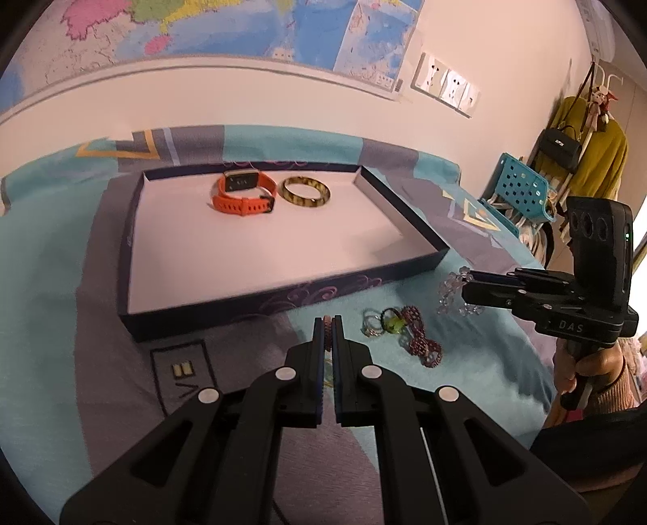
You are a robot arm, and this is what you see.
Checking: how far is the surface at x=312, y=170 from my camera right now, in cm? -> 31.6 cm.
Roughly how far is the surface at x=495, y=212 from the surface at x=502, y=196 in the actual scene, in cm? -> 7.1 cm.
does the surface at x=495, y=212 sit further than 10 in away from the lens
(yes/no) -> Yes.
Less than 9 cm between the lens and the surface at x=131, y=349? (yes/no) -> No.
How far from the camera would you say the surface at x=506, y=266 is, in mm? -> 332 mm.
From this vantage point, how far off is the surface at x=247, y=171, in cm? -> 26.0 cm.
